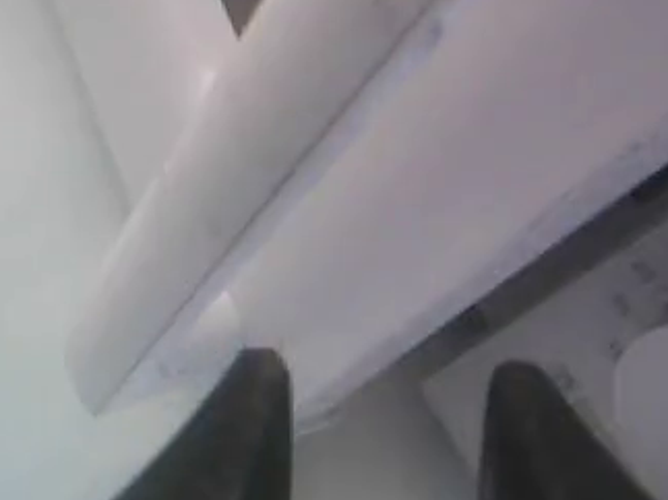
> By what amount is the spot at (x=3, y=32) deeper than the spot at (x=615, y=300)? Reply in plain English.
How much farther the spot at (x=3, y=32) is than the spot at (x=615, y=300) from the camera: 3.3 inches.
> By what amount is the spot at (x=75, y=75) deeper than the spot at (x=666, y=228)? Reply in plain English.
How much farther the spot at (x=75, y=75) is than the spot at (x=666, y=228) from the camera: 4.2 inches.
> how far away is the spot at (x=21, y=436) from the camera in this shot
Reply in plain English.
The camera sees the spot at (x=21, y=436) at a depth of 10.1 inches.
> What's the z-distance of the spot at (x=439, y=352) from the camera? Reply in plain English.
From the lens, the spot at (x=439, y=352) is about 11.2 inches away.
> From where this photo was taken, how far away is the spot at (x=145, y=403)? Reply in plain English.
The distance from the camera to the spot at (x=145, y=403) is 10.6 inches.
